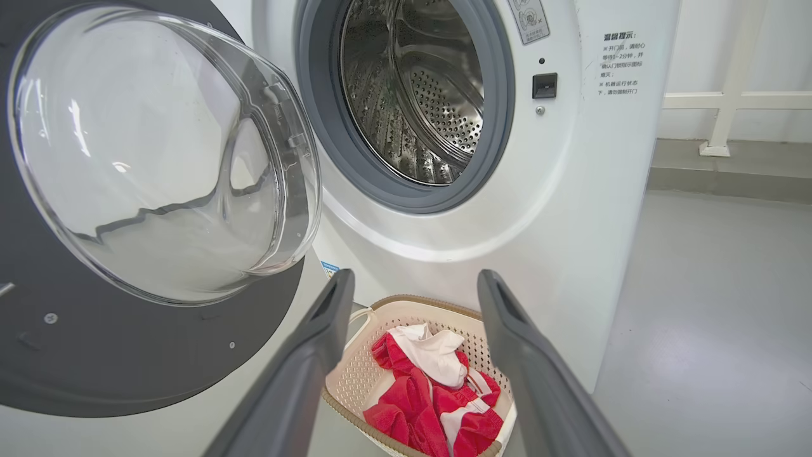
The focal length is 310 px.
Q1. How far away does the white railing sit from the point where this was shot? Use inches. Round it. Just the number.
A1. 31

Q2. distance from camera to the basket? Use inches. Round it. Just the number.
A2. 22

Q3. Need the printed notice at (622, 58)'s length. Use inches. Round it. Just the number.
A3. 2

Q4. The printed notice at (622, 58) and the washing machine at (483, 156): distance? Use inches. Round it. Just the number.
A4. 6

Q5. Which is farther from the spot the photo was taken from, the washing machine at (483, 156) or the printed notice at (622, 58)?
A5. washing machine

